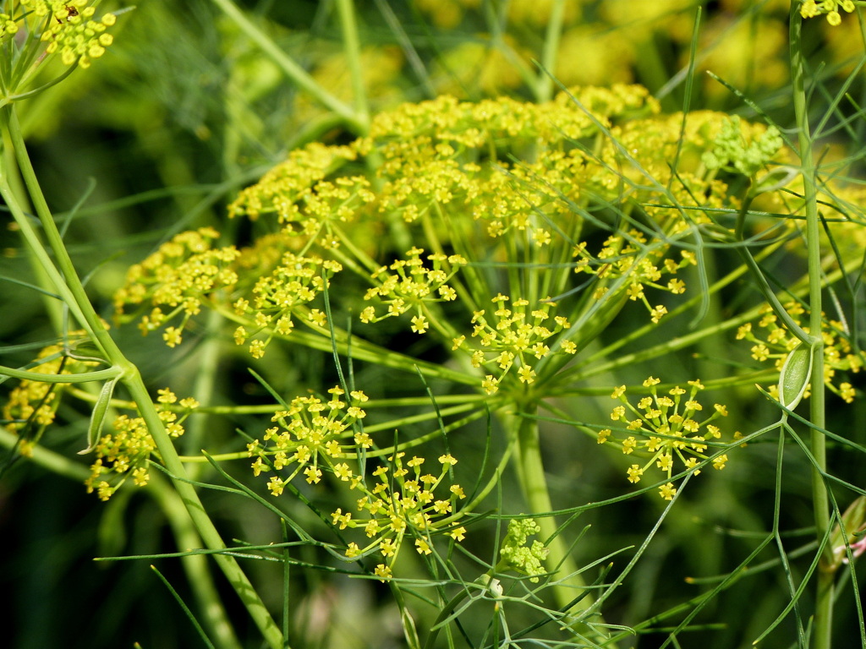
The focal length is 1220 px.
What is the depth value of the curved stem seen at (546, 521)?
10 inches

